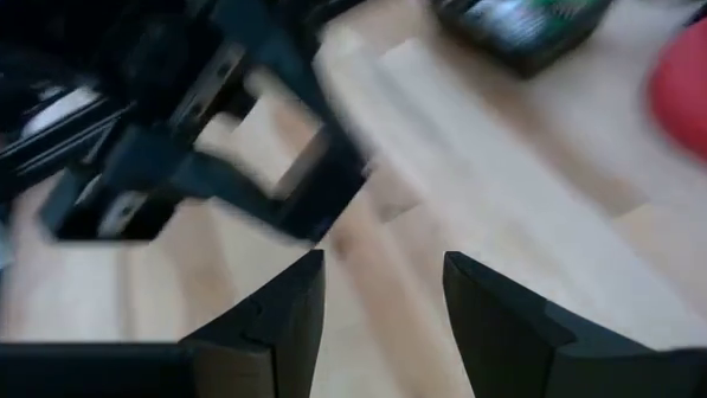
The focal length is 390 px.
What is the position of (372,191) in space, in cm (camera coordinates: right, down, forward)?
(1.6, -0.6, 32.6)

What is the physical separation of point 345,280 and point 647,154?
0.774 feet

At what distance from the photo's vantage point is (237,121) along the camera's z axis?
201mm

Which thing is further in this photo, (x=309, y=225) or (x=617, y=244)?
(x=617, y=244)

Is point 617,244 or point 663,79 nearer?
point 617,244

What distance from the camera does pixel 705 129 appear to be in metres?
0.25

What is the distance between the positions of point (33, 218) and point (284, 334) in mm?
521

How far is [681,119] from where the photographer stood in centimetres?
26.4

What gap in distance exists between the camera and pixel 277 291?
7.8cm

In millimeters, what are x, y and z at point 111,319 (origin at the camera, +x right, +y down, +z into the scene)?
(-213, 106, 333)

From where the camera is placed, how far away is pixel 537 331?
6.3cm

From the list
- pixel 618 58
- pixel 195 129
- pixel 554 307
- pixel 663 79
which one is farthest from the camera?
pixel 618 58

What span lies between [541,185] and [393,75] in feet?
0.61

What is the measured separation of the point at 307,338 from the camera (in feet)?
0.27

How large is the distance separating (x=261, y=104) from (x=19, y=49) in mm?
312

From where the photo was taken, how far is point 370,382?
24.9 cm

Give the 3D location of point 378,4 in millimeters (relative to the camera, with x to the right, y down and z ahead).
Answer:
(30, -235, 464)

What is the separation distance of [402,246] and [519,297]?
0.22m

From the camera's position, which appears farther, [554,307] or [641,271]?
[641,271]

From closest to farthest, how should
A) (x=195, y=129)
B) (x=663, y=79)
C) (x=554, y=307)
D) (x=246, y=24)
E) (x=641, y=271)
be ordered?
(x=554, y=307) → (x=246, y=24) → (x=195, y=129) → (x=641, y=271) → (x=663, y=79)

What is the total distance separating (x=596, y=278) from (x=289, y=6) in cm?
23.8

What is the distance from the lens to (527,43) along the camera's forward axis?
303 millimetres

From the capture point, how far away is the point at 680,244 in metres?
0.24
